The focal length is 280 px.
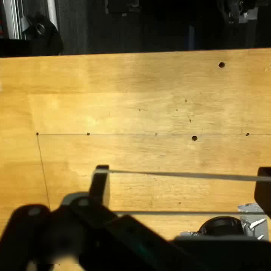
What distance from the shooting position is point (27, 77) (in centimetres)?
53.5

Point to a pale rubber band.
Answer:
[203,175]

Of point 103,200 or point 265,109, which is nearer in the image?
point 103,200

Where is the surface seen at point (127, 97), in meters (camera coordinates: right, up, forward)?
(-0.015, 0.072, 0.518)

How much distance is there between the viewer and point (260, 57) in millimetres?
469

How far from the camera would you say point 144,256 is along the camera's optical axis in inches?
3.09

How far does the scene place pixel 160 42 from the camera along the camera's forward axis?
1256 mm

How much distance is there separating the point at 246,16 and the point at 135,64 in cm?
87.3

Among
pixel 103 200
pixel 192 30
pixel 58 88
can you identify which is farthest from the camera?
pixel 192 30

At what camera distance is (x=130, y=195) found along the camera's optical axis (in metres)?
0.56

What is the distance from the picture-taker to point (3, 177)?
23.94 inches

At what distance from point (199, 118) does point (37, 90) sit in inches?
12.41

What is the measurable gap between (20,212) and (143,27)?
125.7cm

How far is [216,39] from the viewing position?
122.3 centimetres

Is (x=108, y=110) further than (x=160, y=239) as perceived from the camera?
Yes

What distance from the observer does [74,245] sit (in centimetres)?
11.4

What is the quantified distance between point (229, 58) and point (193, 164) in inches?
7.98

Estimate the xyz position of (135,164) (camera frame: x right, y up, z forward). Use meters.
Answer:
(0.000, -0.059, 0.554)
